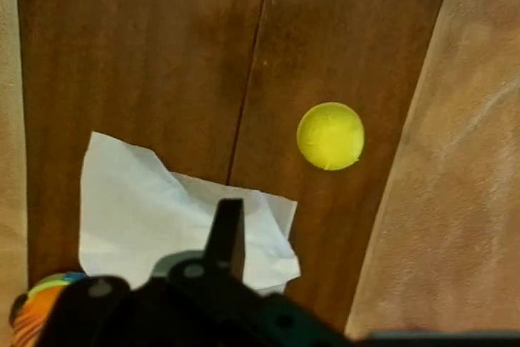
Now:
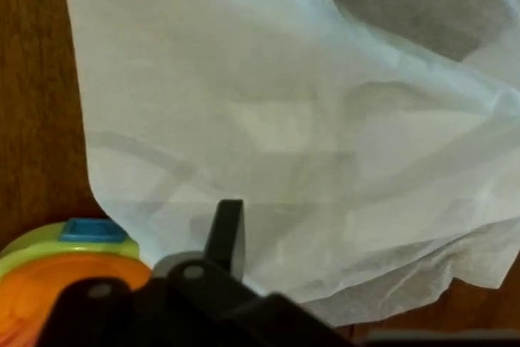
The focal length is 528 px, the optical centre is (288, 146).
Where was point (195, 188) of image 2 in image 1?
[124, 264]
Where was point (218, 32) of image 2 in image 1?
[138, 201]
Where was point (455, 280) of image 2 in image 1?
hidden
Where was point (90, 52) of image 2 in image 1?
[86, 204]
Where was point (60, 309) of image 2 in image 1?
on the gripper
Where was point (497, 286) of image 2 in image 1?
hidden
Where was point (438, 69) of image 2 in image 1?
hidden
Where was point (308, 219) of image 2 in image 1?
hidden
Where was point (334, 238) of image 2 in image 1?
hidden
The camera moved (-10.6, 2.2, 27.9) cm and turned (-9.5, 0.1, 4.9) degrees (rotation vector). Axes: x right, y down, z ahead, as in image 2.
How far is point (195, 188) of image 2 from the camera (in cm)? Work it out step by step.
In image 1: (124, 264)
Lens distortion: small
Corrected for the turn = (124, 264) rotated by (9.5, -0.1, -4.9) degrees = (134, 188)
Shift in x = 134 - 195 = -61 px
Pixels from centre = 134 - 288 = -154 px
Depth = (focal length * move right - pixels from centre * move ahead) / shift = (528 * (-10.6) - (-154) * 27.9) / (-61) = (-5596.8 - (-4296.6)) / (-61) = -1300.2 / (-61) = 21.3 cm
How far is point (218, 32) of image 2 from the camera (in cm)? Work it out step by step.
In image 1: (138, 201)
Lens distortion: small
Corrected for the turn = (138, 201) rotated by (9.5, -0.1, -4.9) degrees = (139, 126)
Shift in y = 126 - 32 = 94 px
Pixels from centre = 126 - 146 = -20 px
Depth = (focal length * move down - pixels from centre * move ahead) / shift = (528 * 2.2 - (-20) * 27.9) / 94 = (1161.6 - (-558)) / 94 = 1719.6 / 94 = 18.3 cm
